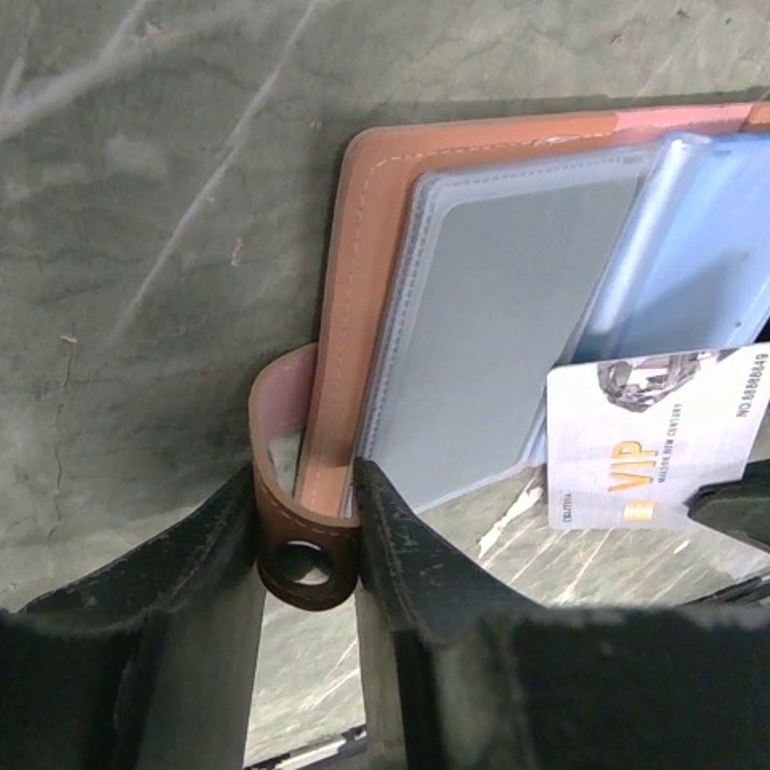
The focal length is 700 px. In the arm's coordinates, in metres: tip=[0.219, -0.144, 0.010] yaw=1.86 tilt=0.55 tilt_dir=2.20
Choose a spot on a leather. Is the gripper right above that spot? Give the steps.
Leather: at (397, 153)
Going straight down, the gripper lands at: (308, 470)
Gap right in the picture ≈ 0.017 m
Gap up in the picture ≈ 0.067 m
Picture right, in the arm's axes = (cos(yaw), sin(yaw)) = (cos(1.86), sin(1.86)) = (-0.285, 0.958)
Picture up, in the arm's axes = (-sin(yaw), cos(yaw)) = (-0.958, -0.285)
Move = gap right × picture right + gap up × picture up = 0.017 × (-0.285, 0.958) + 0.067 × (-0.958, -0.285) = (-0.069, -0.003) m
New position = tip + move = (0.219, -0.144) + (-0.069, -0.003) = (0.150, -0.147) m
Distance to move = √((-0.069)² + (-0.003)²) = 0.069 m
Lined up (within 0.02 m)? 0.069 ≥ 0.02, so no
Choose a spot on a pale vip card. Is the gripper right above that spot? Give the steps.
Pale vip card: at (656, 416)
Going straight down, the gripper lands at: (308, 470)
Gap right in the picture ≈ 0.092 m
Gap up in the picture ≈ -0.011 m (measured in the arm's xy plane; from this camera angle, the point appears above the landing spot)
Picture right, in the arm's axes = (cos(yaw), sin(yaw)) = (cos(1.86), sin(1.86)) = (-0.285, 0.958)
Picture up, in the arm's axes = (-sin(yaw), cos(yaw)) = (-0.958, -0.285)
Move = gap right × picture right + gap up × picture up = 0.092 × (-0.285, 0.958) + (-0.011) × (-0.958, -0.285) = (-0.016, 0.091) m
New position = tip + move = (0.219, -0.144) + (-0.016, 0.091) = (0.203, -0.053) m
Distance to move = √((-0.016)² + 0.091²) = 0.092 m
Lined up (within 0.02 m)? 0.092 ≥ 0.02, so no
